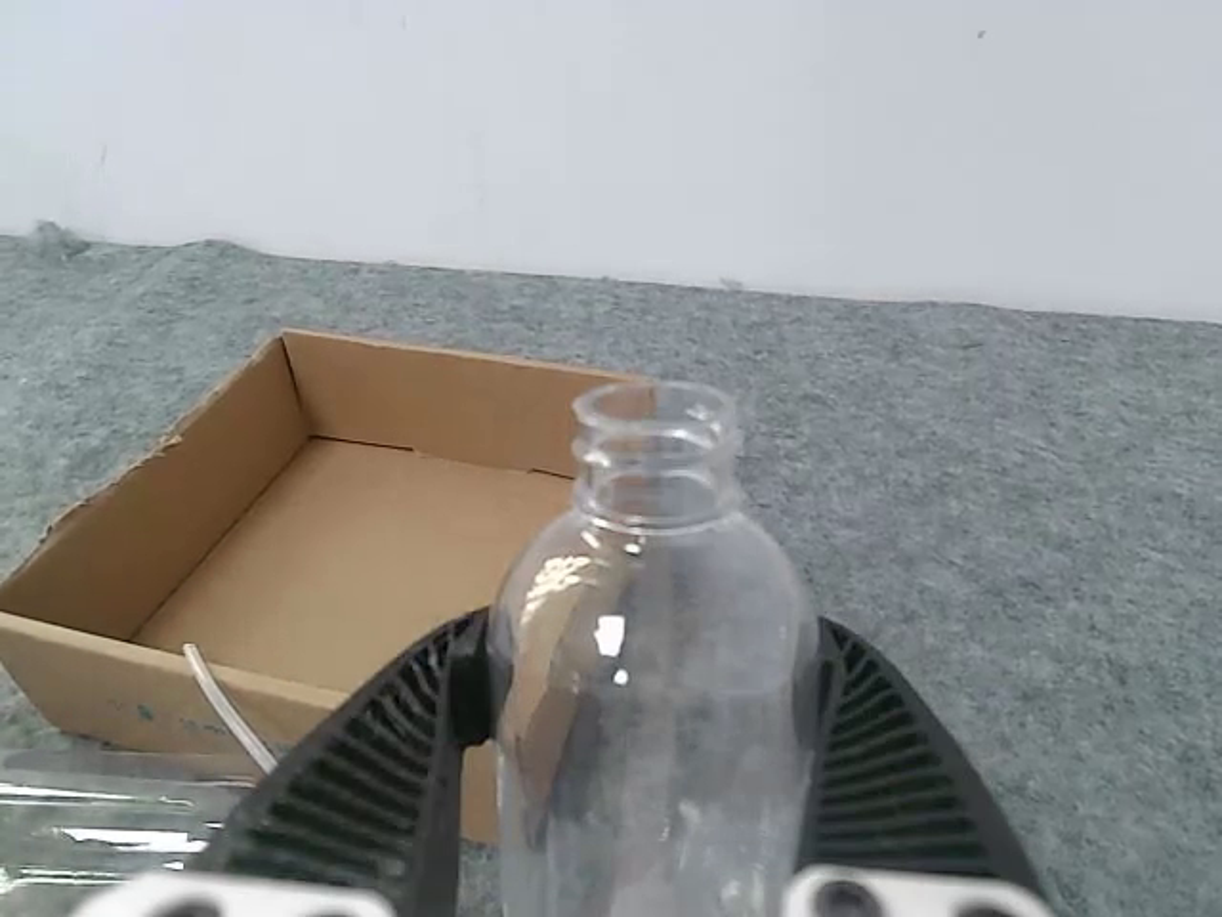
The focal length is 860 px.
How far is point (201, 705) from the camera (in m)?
0.223
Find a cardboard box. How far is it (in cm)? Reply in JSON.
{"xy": [350, 495], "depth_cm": 33.9}
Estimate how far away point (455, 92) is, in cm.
42.6
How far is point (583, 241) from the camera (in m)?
0.464
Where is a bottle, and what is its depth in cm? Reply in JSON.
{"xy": [652, 631], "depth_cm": 11.0}
